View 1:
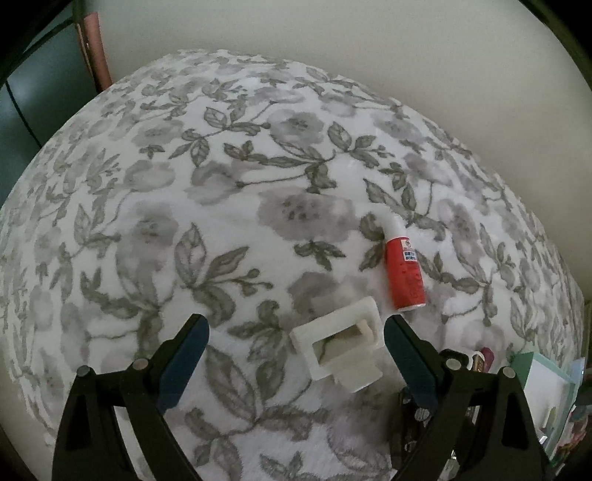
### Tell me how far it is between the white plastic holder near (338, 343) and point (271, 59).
Somewhere around 0.467 metres.

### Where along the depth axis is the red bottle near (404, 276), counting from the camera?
It's about 0.146 metres away.

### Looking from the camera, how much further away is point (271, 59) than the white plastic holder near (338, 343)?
That's about 0.169 metres.

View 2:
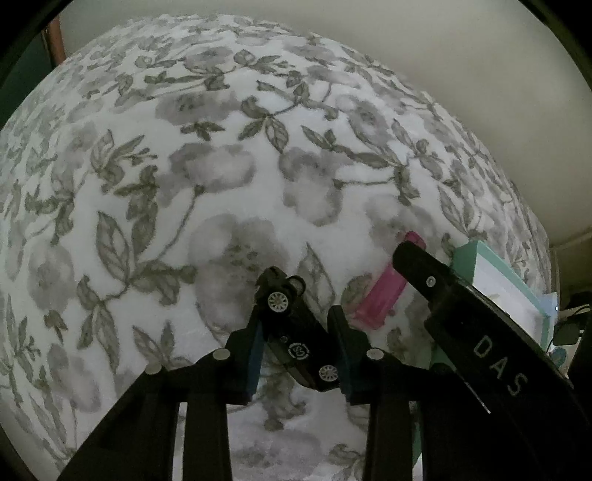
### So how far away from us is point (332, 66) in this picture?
Roughly 0.219 metres.

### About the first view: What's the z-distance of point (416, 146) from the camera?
Roughly 0.234 metres from the viewpoint.

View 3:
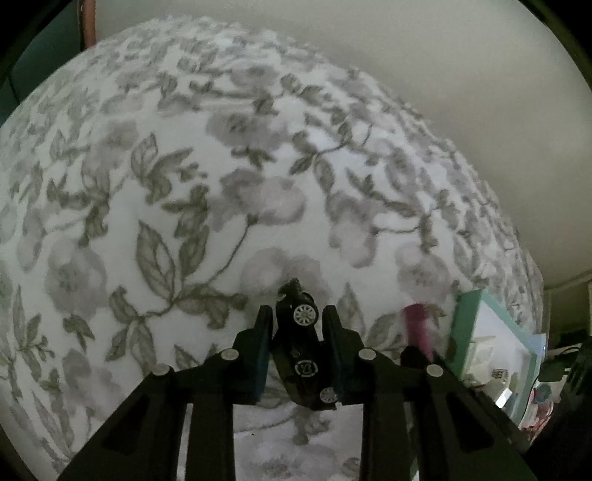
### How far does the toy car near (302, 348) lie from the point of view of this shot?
I'd say 0.098 metres.

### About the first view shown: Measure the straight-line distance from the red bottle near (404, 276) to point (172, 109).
I get 0.336 metres.

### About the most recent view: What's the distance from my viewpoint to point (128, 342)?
Close to 0.110 metres.

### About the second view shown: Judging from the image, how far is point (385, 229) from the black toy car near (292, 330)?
Roughly 0.106 metres in a straight line.

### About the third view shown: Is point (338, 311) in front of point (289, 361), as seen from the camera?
no

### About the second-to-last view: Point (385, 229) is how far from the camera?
0.164 metres or so.

